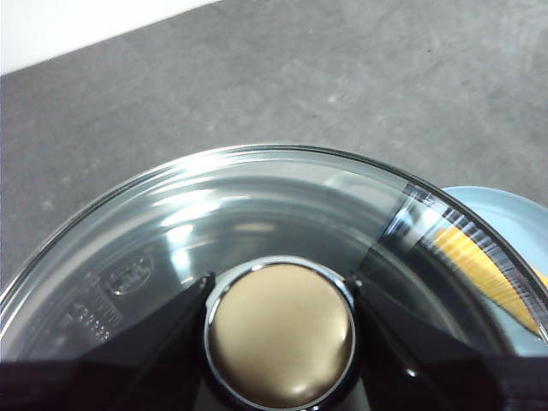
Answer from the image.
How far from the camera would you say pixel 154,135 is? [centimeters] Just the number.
43.6
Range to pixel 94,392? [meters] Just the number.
0.060
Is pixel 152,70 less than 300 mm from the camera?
no
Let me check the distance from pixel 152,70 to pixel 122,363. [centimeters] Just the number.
49.8
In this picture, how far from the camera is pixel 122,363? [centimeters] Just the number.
7.3
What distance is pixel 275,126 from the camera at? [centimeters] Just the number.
45.4
